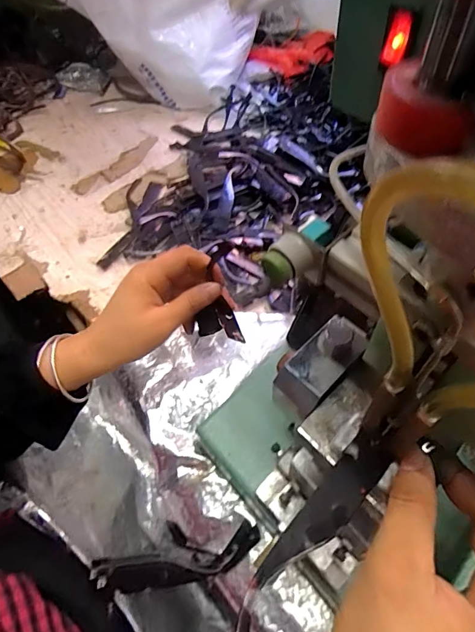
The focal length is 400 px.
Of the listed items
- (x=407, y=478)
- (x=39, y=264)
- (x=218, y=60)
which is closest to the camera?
(x=407, y=478)

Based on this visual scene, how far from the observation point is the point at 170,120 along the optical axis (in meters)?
0.78

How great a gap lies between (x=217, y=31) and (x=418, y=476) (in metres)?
0.78

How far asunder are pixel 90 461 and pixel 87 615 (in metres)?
0.17

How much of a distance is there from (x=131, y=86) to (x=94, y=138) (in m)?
0.19

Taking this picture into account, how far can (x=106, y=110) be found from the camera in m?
0.80

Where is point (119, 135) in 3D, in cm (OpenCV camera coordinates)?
(-23.4, -36.4, 75.8)

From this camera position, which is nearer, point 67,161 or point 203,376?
point 203,376

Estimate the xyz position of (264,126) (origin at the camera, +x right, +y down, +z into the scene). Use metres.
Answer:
(0.054, -0.374, 0.731)

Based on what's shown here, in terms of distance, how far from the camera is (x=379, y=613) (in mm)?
188

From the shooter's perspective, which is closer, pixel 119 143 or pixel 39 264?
pixel 39 264

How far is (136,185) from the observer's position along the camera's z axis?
0.67 metres

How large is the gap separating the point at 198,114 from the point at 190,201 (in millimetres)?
290

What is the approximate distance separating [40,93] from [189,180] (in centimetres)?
45.1

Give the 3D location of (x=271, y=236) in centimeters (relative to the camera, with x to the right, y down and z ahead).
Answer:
(5.0, -11.9, 56.5)

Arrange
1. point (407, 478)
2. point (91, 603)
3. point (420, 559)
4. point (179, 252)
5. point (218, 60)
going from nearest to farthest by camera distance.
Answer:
point (420, 559), point (407, 478), point (179, 252), point (91, 603), point (218, 60)

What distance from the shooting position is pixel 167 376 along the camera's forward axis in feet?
1.54

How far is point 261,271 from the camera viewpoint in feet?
1.82

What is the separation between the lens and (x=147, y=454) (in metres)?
0.55

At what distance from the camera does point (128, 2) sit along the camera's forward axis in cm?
62.3

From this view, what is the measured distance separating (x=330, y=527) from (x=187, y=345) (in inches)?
11.48

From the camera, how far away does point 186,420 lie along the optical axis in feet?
1.50

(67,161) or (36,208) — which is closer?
(36,208)
